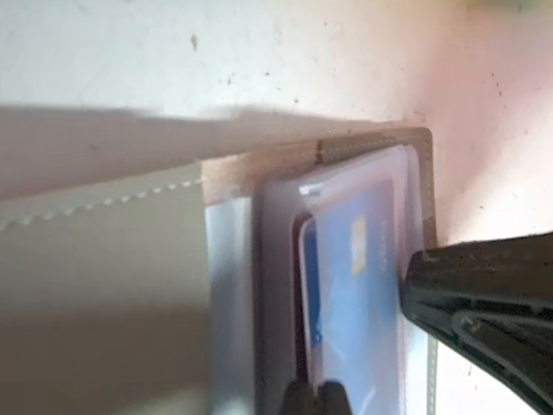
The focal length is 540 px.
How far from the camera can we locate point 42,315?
8.9cm

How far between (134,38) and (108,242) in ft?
0.108

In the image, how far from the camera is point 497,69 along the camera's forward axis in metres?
0.211

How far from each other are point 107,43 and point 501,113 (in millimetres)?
180

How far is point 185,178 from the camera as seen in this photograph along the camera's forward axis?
0.104 m

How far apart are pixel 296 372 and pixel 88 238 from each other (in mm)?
46

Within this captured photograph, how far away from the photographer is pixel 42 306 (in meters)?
0.089

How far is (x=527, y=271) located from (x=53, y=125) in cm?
10.9

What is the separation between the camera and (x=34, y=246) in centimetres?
8.6

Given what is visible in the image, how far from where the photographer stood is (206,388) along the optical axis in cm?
11.5

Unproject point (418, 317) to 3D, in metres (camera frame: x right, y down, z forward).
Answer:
(0.039, 0.026, 0.149)

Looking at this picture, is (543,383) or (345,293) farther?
(543,383)

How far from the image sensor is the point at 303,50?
0.404ft

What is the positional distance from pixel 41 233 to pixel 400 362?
4.08 inches

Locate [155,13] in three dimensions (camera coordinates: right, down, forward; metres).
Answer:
(-0.021, -0.033, 0.093)

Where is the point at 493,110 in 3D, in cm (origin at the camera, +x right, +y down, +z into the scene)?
(8.9, -3.7, 21.1)

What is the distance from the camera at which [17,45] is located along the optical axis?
0.078 metres

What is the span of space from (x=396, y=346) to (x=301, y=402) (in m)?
0.063

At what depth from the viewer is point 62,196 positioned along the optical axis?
0.088 m
